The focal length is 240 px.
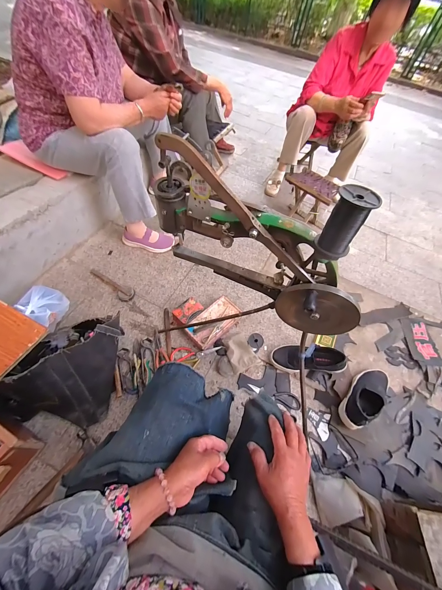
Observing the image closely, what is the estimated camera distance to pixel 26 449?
0.64 m

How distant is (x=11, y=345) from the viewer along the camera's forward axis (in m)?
0.65

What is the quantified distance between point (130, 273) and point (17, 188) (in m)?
0.59

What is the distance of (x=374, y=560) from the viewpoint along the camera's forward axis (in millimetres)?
543

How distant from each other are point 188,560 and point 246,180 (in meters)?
1.87

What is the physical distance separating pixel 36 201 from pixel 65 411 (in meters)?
0.83

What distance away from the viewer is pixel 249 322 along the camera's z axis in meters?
1.04

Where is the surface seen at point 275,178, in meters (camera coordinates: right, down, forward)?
(0.380, -0.804, 1.656)

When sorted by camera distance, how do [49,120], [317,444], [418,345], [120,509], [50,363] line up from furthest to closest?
[418,345], [49,120], [317,444], [50,363], [120,509]

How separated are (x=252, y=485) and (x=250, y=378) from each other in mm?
505

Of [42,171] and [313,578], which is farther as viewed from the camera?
[42,171]

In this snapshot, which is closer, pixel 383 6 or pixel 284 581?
pixel 284 581

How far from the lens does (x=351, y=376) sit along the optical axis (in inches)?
36.63

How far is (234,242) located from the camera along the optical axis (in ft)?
4.27

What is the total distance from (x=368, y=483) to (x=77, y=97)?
151.3 cm

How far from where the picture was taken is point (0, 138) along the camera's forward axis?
1228 mm

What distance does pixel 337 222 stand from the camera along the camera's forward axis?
1.178ft

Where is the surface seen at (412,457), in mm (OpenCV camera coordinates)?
(627, 531, 780)

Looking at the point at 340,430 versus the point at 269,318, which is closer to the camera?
the point at 340,430

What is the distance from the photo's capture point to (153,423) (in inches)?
16.83

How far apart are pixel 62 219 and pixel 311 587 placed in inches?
53.81

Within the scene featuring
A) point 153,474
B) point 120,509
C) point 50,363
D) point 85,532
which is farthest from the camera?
point 50,363

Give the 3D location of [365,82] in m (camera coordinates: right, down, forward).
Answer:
(0.801, -1.177, 1.322)
